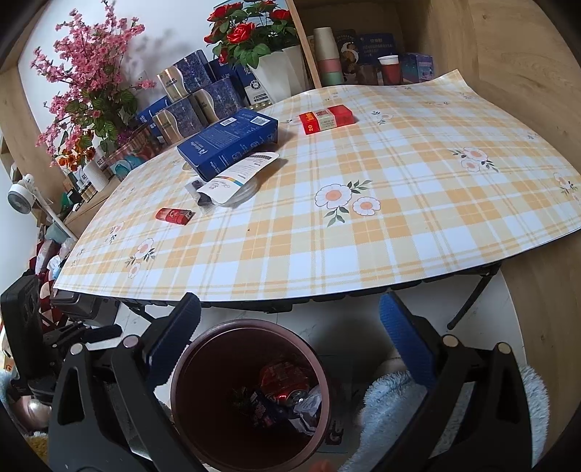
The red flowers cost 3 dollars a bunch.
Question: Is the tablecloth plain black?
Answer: No, it has a light checked pattern with flowers.

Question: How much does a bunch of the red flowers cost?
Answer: A bunch of the red flowers costs 3 dollars.

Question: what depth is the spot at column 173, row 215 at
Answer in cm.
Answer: 28.4 cm

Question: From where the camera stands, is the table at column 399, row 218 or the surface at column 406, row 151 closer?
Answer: The table at column 399, row 218

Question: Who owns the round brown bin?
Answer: The photo can't tell me who owns the bin.

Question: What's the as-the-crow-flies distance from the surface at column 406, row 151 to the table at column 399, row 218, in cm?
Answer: 12.2 cm

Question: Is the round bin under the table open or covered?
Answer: Open at the top

